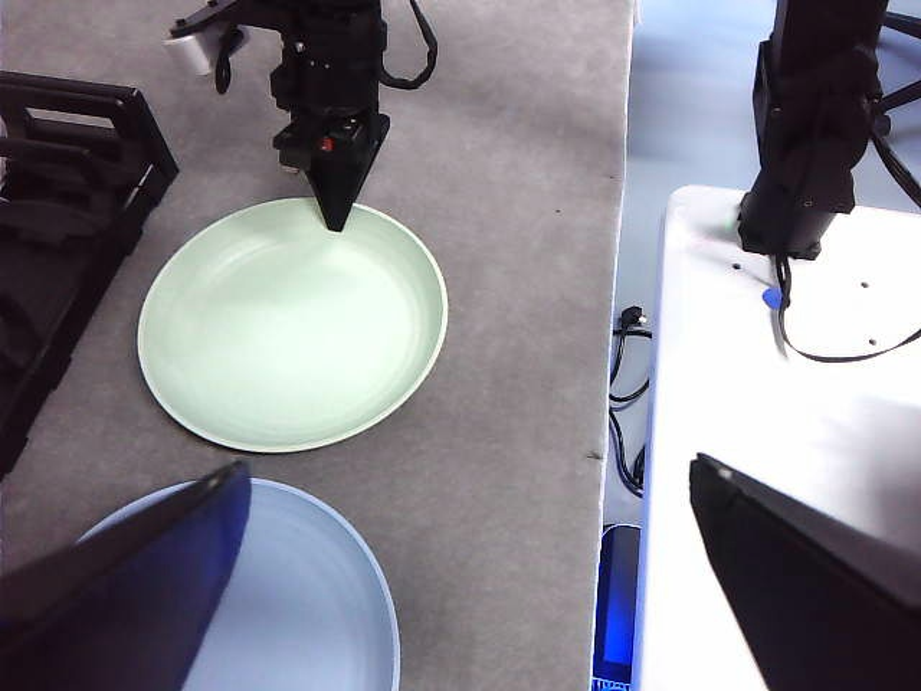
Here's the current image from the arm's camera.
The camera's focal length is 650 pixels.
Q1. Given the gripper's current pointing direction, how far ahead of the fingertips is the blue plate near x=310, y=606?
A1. 0.169 m

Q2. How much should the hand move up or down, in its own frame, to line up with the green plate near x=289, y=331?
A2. down by 0.077 m

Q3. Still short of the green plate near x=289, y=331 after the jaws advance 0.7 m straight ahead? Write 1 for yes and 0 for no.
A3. 0

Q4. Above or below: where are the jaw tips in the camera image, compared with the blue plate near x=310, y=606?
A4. above

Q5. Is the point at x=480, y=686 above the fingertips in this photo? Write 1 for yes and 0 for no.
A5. 0

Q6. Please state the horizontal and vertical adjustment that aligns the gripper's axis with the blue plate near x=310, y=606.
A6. left by 0.087 m and down by 0.185 m

